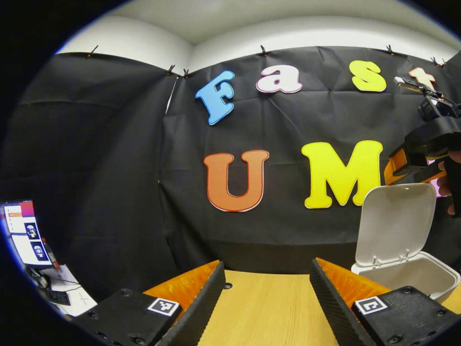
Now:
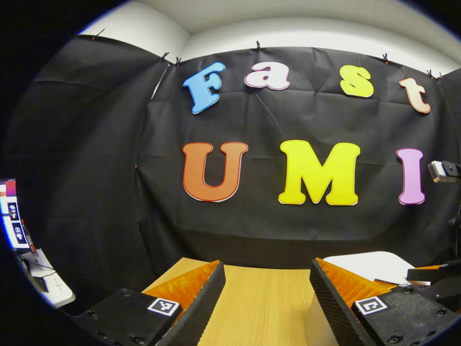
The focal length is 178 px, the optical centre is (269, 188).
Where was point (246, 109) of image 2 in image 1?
[262, 115]
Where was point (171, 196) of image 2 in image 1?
[196, 209]
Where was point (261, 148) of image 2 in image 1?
[282, 153]
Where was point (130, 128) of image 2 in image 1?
[145, 144]
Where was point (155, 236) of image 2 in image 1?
[185, 248]
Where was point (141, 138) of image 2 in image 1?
[157, 152]
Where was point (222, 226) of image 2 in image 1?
[253, 234]
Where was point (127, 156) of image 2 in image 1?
[146, 173]
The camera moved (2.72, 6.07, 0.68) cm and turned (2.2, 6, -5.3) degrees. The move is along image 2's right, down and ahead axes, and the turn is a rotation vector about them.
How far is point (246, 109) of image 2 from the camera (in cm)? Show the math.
Match in image 1: (262, 115)
Lens distortion: too large to triangulate
Depth ~ 69.4 cm
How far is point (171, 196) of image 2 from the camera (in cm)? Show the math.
Match in image 1: (196, 209)
Lens distortion: too large to triangulate
Depth ~ 72.6 cm
